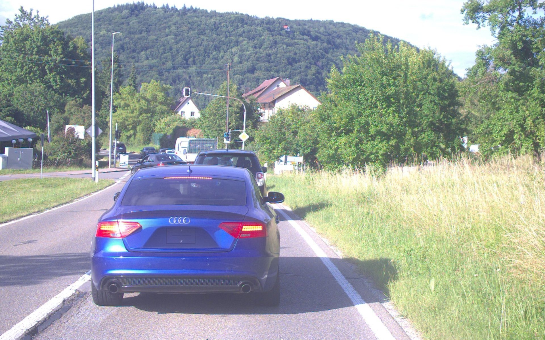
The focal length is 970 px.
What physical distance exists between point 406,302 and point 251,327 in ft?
6.23

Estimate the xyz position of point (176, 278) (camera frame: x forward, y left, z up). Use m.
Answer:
(8.45, 0.82, -0.97)

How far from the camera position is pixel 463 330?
7.87 m

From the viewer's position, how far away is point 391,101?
4161cm

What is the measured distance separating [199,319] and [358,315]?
5.01 ft

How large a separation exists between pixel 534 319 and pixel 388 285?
11.0ft

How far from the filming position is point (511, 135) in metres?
37.8

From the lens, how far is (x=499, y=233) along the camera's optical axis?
13.7m

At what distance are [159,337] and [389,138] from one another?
33.8 meters

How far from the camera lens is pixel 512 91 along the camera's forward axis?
38442 millimetres

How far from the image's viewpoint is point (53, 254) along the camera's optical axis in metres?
14.3

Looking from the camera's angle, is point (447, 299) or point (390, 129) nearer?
point (447, 299)

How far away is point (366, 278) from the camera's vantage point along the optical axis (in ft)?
39.3

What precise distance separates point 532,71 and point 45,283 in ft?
93.4

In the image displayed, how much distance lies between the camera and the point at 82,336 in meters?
8.06

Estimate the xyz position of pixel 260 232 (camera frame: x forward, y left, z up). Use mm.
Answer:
(8720, 90, -588)

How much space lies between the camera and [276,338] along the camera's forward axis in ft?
26.7

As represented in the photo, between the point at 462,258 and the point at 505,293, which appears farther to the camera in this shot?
the point at 462,258

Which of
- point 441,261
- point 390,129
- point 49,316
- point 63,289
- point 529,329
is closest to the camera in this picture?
point 529,329

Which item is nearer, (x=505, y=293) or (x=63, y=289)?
(x=505, y=293)

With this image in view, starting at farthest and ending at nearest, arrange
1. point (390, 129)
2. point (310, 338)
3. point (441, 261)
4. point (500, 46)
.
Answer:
point (390, 129)
point (500, 46)
point (441, 261)
point (310, 338)

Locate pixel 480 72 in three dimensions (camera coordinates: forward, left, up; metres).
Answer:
(36.46, -7.87, 3.52)

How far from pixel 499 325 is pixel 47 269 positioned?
21.6 feet
